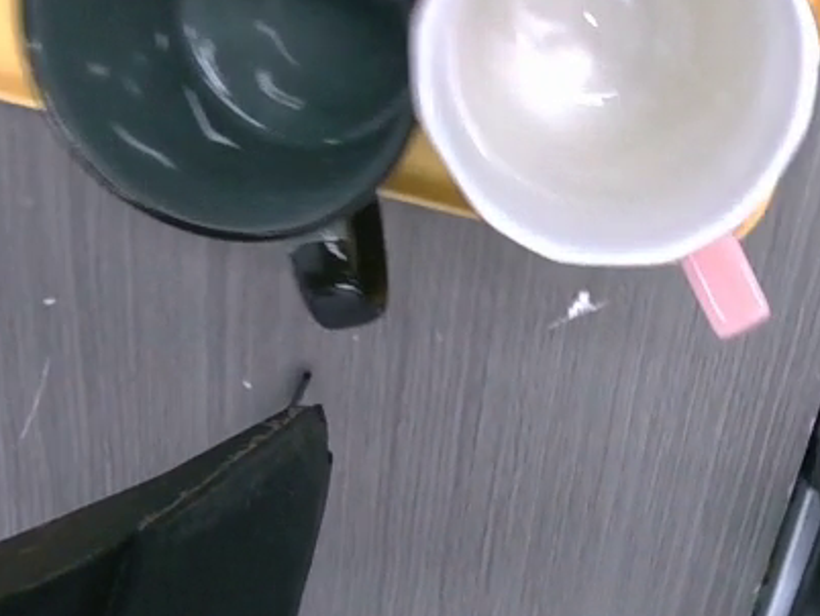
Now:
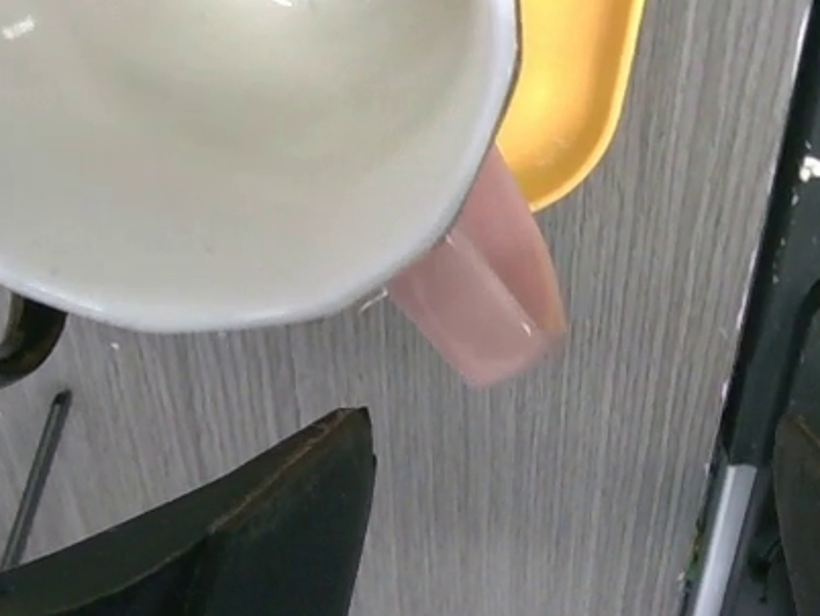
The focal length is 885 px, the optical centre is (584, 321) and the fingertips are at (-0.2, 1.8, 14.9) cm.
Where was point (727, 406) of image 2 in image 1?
[812, 437]
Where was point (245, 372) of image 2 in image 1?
[448, 371]
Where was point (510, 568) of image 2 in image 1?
[619, 567]
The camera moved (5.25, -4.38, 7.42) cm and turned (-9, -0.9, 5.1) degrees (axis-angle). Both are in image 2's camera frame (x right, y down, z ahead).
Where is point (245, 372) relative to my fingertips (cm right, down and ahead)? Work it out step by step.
Same point in image 1: (448, 371)
Lens distortion: small
With the camera's turn undone = (448, 371) rotated by (9, 0.9, -5.1) degrees = (461, 243)
Disparity in x = 461 - 245 = 216 px
Pixels from centre = 461 - 584 = -123 px
Depth = (focal length * move right - pixels from centre * move ahead) / disparity = (885 * 5.25 - (-123) * 7.42) / 216 = (4646.25 - (-912.66)) / 216 = 5558.91 / 216 = 25.7 cm
Right of the camera = (x - centre x) * depth / focal length = (245 - 584) * 25.7 / 885 = -9.8 cm
Down from the camera = (y - centre y) * depth / focal length = (372 - 321) * 25.7 / 885 = 1.5 cm
From the fingertips = (right, down, depth) - fingertips = (-9.8, 1.5, 25.7) - (-0.2, 1.8, 14.9) = (-9.6, -0.3, 10.8) cm
Between the fingers? no
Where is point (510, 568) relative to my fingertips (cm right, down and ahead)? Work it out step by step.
Same point in image 1: (619, 567)
Lens distortion: small
With the camera's turn undone = (619, 567) rotated by (9, 0.9, -5.1) degrees = (647, 418)
Disparity in y = 418 - 568 = -150 px
Pixels from centre = 418 - 321 = 97 px
Depth = (focal length * move down - pixels from centre * move ahead) / disparity = (885 * (-4.38) - 97 * 7.42) / (-150) = (-3876.3 - 719.74) / (-150) = -4596.04 / (-150) = 30.6 cm
Right of the camera = (x - centre x) * depth / focal length = (510 - 584) * 30.6 / 885 = -2.6 cm
Down from the camera = (y - centre y) * depth / focal length = (568 - 321) * 30.6 / 885 = 8.5 cm
From the fingertips = (right, down, depth) - fingertips = (-2.6, 8.5, 30.6) - (-0.2, 1.8, 14.9) = (-2.4, 6.7, 15.7) cm
Between the fingers? no
